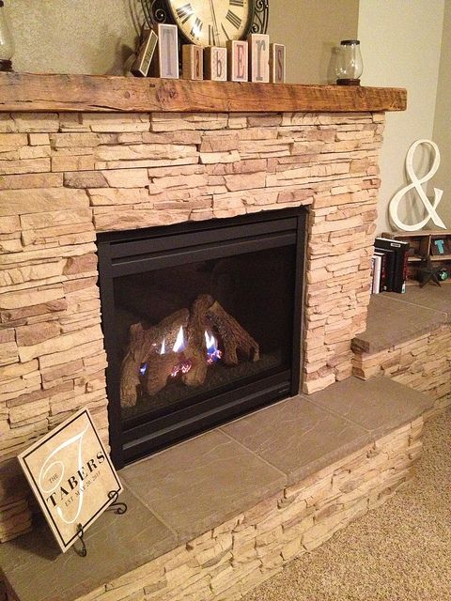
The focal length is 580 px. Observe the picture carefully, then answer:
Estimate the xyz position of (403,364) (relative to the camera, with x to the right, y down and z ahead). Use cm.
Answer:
(77, 28, 252)

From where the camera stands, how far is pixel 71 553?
1.45 metres

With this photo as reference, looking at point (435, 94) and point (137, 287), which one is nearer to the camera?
point (137, 287)

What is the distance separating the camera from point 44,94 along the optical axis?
130 centimetres

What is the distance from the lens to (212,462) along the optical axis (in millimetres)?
1798

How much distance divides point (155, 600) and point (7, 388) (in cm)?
68

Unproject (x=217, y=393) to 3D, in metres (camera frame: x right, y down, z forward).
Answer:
(-0.03, 0.32, 2.01)

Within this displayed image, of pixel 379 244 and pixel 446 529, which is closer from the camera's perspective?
pixel 446 529

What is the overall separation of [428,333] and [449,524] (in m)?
0.85

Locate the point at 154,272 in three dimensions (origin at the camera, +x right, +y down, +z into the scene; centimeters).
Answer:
(-23, -9, 184)

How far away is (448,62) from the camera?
305cm

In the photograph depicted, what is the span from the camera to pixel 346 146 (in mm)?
2061

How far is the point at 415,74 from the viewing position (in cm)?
300

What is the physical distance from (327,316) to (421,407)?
0.48 meters

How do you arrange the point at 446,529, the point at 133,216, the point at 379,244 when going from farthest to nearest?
the point at 379,244, the point at 446,529, the point at 133,216

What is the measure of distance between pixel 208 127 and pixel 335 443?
1085 mm

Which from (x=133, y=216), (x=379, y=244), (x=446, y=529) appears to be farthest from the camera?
(x=379, y=244)

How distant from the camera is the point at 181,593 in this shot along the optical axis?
1.60m

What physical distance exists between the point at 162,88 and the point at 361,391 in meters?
1.37

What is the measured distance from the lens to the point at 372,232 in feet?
7.52

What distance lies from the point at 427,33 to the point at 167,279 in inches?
82.1

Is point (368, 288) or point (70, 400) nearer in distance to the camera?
point (70, 400)

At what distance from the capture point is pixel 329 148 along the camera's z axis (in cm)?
200
